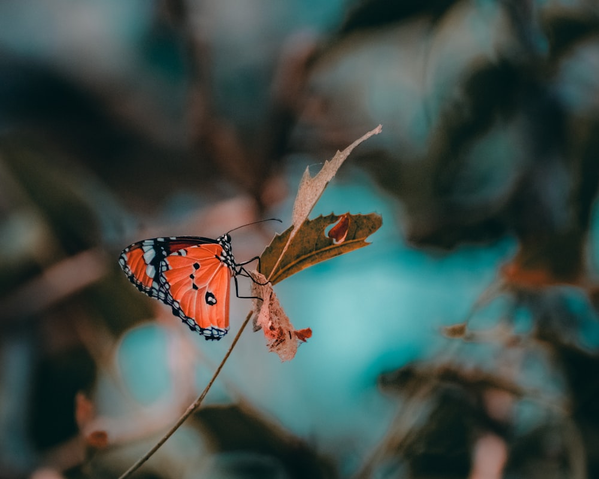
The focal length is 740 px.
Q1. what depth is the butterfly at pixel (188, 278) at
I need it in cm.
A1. ~28.8cm.

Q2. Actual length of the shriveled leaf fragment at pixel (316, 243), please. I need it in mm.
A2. ~37mm.

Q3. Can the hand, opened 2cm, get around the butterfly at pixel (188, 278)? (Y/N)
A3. N.

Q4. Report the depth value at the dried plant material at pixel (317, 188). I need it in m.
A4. ~0.201m.

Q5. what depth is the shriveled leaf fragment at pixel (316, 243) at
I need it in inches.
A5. ~8.3in.

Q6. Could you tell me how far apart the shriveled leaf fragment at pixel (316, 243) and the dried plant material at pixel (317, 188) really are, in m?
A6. ~0.018m.

